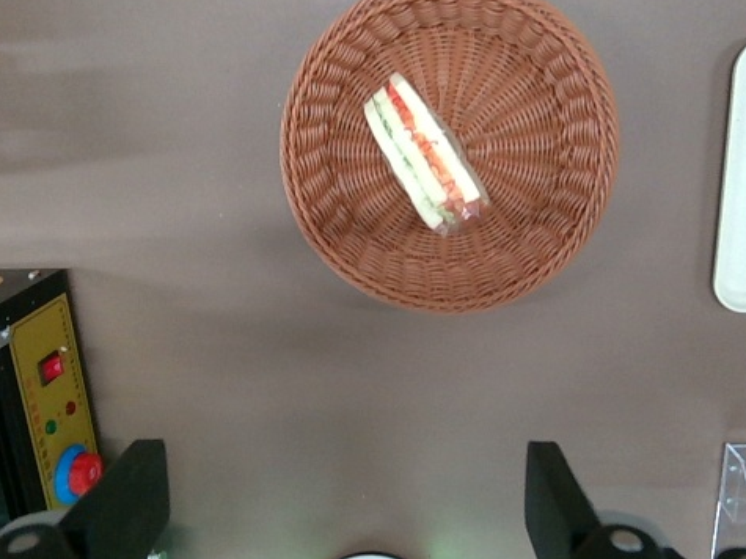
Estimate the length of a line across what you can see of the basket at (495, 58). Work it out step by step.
Actual size ≈ 28.9 cm
Edges: (281, 143), (618, 143)
Size in pixels = 618 - 281 = 337 px
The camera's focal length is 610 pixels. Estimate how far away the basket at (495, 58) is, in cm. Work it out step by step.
Depth = focal length × actual size / size in pixels = 610 × 28.9 / 337 = 52.3 cm
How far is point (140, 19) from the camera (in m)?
0.560
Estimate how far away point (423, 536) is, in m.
0.712
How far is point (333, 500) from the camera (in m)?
0.703
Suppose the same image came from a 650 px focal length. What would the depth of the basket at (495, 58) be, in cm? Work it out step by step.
Depth = focal length × actual size / size in pixels = 650 × 28.9 / 337 = 55.7 cm
